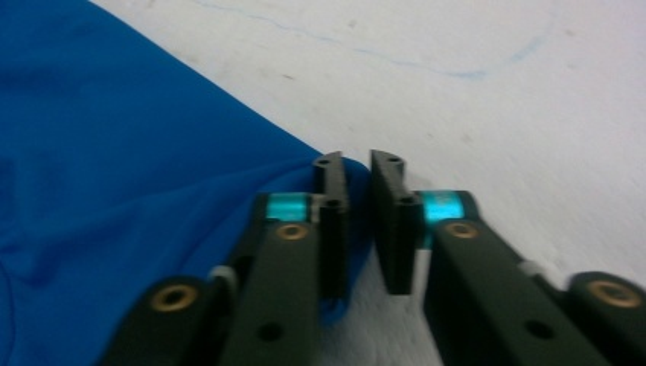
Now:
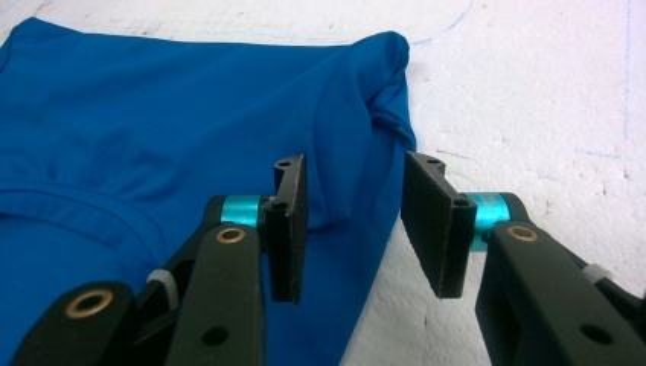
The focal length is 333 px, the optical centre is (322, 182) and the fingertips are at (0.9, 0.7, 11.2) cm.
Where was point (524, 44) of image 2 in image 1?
[618, 109]
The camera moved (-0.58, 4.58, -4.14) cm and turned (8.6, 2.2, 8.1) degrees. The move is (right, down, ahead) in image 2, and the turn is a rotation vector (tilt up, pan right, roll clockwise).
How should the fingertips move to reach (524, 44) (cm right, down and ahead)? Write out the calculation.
In image 1: (618, 109)
Lens distortion: small
Corrected for the turn = (618, 109) rotated by (-8.6, -2.2, -8.1) degrees = (579, 124)
Parallax in y = 124 − 44 = 80 px
Pixels from centre = 124 − 182 = -58 px
Depth = (focal length × move down − pixels from centre × move ahead) ÷ parallax = (333 × 4.58 − (-58) × (-4.14)) ÷ 80 = (1525.14 − 240.12) ÷ 80 = 1285.02 ÷ 80 = 16.1 cm
Right of the camera = (x − centre x) × depth ÷ focal length = (524 − 322) × 16.1 ÷ 333 = 9.8 cm
Down from the camera = (y − centre y) × depth ÷ focal length = (44 − 182) × 16.1 ÷ 333 = -6.7 cm
Offset = (right, down, depth) − fingertips = (9.8, -6.7, 16.1) − (0.9, 0.7, 11.2) = (8.9, -7.4, 4.9) cm
Would closing now pinch that exact spot? no
